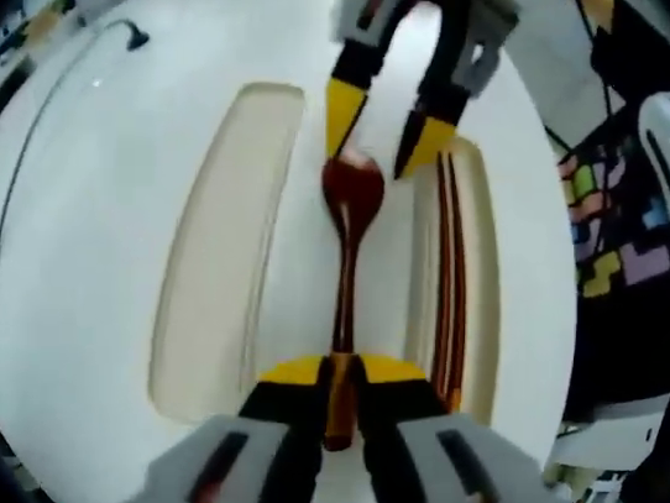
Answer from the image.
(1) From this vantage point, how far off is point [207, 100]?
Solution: 16.6 cm
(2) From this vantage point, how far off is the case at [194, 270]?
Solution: 12.5 cm
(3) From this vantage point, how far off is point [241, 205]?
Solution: 14.2 cm
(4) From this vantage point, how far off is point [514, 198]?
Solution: 18.9 cm
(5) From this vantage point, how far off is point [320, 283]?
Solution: 13.6 cm
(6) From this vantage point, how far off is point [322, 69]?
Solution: 20.1 cm
